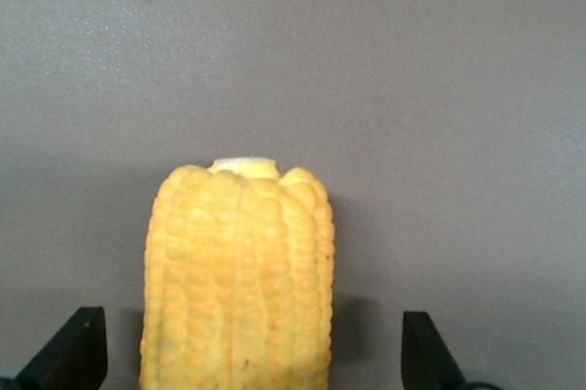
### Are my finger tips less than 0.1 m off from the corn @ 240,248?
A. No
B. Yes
B.

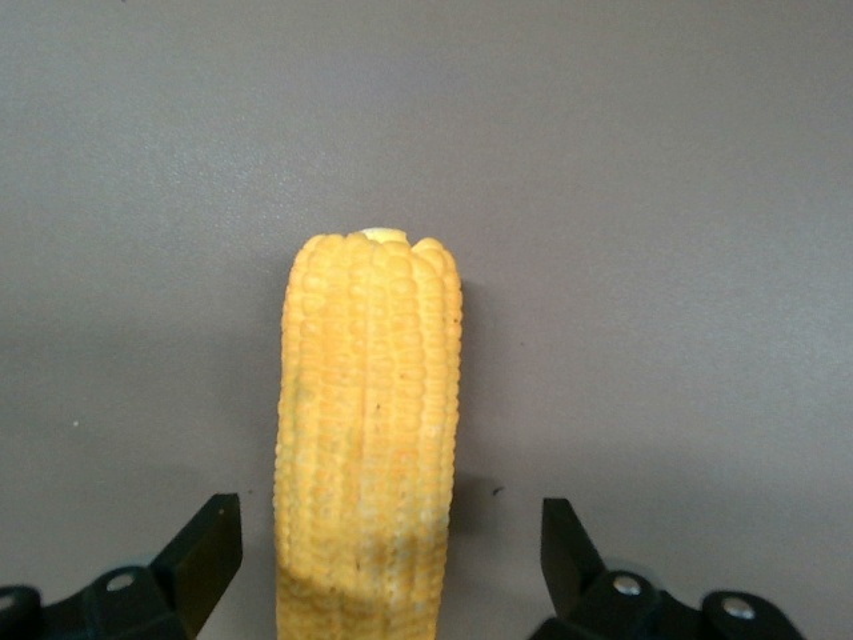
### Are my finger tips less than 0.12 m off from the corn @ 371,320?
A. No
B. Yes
B.

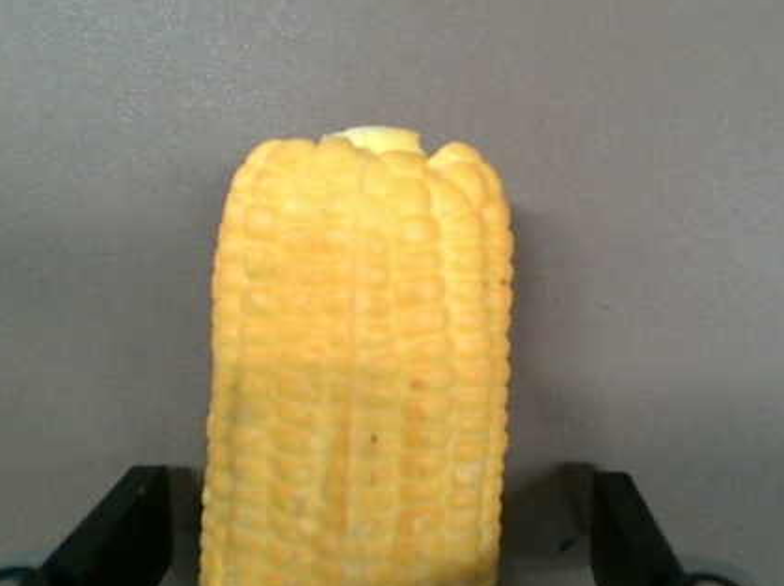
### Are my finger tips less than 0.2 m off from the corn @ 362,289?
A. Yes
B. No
A.

